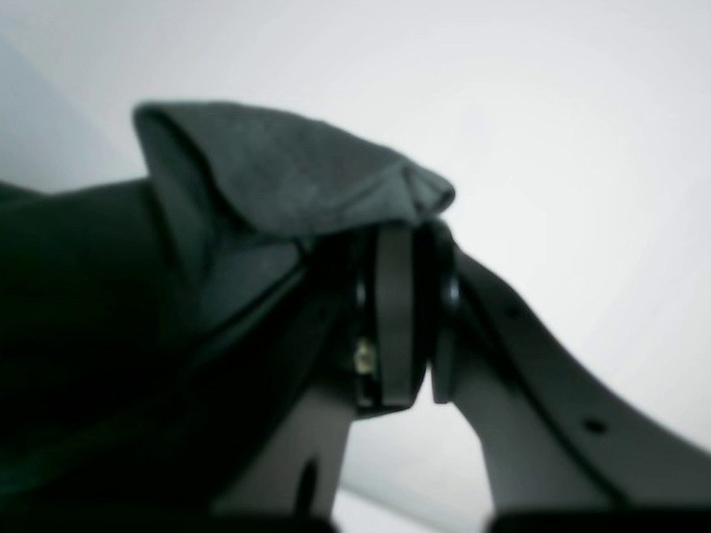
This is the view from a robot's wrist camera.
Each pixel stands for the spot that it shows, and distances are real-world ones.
1. Distance between the point at (x=23, y=109) and the point at (x=396, y=333) please
about 598 mm
2. Work out how far the point at (x=439, y=101) is from the camera's viewpoint.
about 506 mm
3. How far away does the point at (x=214, y=28) sit from the point where this was shot?
about 492 mm
4. Which of the two, the point at (x=616, y=239) or the point at (x=448, y=317), is further from the camera?
the point at (x=616, y=239)
5. Which is at a greater distance from the camera, the point at (x=51, y=86) or the point at (x=396, y=333)?
the point at (x=51, y=86)
